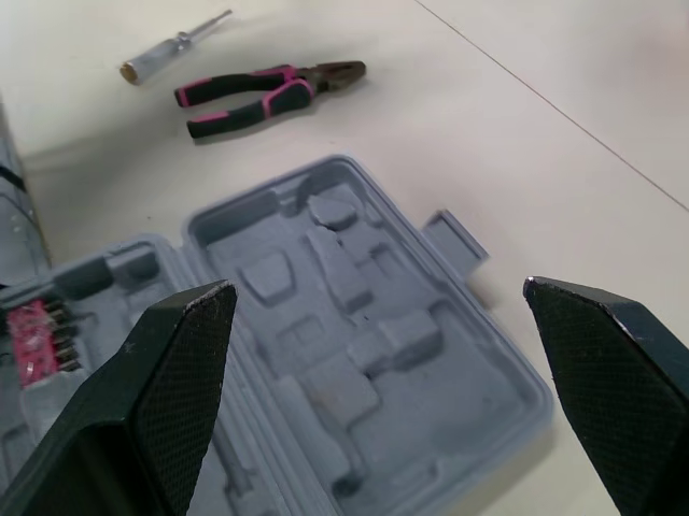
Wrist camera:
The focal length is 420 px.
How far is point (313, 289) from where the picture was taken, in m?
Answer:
Point (313, 289) sits about 0.241 m away.
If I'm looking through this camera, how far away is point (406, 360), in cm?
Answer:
Depth: 21.8 cm.
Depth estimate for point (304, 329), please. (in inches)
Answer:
That's 9.0 in.
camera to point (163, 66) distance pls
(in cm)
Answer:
Estimated at 35.5 cm.
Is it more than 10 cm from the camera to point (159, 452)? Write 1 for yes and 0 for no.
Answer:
0
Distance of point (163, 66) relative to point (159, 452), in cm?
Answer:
Approximately 37.3 cm.
